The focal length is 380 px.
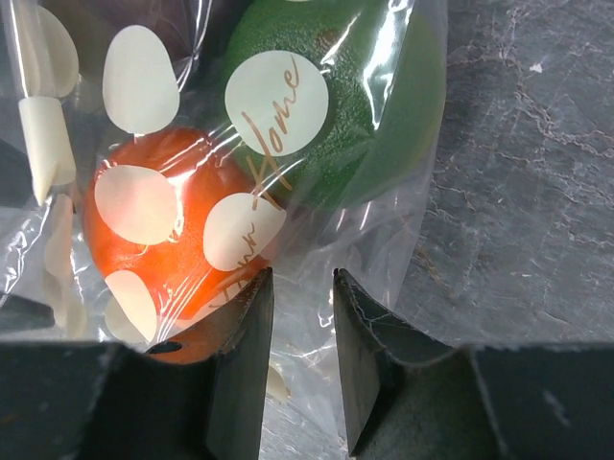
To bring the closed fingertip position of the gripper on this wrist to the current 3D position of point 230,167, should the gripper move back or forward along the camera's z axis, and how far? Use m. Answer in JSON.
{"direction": "back", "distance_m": 0.039}

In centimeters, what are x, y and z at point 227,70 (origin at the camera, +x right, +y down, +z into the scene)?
(-2.1, -4.3, 10.1)

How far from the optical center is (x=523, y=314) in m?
0.161

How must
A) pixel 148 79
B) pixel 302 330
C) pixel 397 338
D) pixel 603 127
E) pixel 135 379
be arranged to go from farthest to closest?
pixel 302 330 → pixel 603 127 → pixel 148 79 → pixel 397 338 → pixel 135 379

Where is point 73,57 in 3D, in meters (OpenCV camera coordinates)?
(-0.068, -0.050, 0.108)

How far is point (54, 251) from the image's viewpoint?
0.127 metres

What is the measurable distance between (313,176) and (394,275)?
0.082 meters

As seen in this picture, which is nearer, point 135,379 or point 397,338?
point 135,379

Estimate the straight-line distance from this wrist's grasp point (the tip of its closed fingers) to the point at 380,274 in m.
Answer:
0.041

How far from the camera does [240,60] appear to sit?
99 mm

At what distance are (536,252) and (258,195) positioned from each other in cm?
11.9

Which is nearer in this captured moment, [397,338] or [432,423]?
[432,423]

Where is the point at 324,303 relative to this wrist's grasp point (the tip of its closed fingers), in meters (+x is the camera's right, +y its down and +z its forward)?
(0.010, 0.016, 0.021)

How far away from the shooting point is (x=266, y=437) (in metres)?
0.212

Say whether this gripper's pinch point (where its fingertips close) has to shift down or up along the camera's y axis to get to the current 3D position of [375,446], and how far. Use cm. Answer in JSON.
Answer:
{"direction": "down", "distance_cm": 2.4}

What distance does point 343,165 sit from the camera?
4.18 inches

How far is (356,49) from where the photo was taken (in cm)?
9.9

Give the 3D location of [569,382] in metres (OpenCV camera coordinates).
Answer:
(0.023, 0.013, 0.032)

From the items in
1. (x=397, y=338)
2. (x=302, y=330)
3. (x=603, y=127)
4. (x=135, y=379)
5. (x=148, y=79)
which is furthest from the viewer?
(x=302, y=330)

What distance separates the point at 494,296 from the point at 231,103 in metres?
0.134

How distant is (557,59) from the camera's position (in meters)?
0.137

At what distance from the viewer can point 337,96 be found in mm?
100

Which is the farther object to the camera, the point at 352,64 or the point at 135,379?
the point at 352,64

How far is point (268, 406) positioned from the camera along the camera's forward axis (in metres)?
0.207

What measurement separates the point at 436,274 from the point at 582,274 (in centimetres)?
5.7

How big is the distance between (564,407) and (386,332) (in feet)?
0.181
